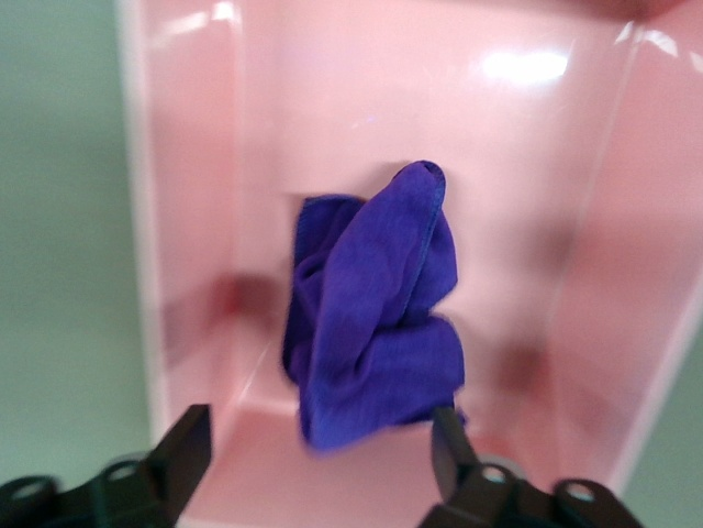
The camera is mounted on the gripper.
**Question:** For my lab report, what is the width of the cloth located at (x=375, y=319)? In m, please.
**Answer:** It's about 0.102 m across.

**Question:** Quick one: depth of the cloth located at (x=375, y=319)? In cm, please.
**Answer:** It's about 24.4 cm away.

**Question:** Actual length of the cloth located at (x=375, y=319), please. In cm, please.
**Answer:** I'd say 14.6 cm.

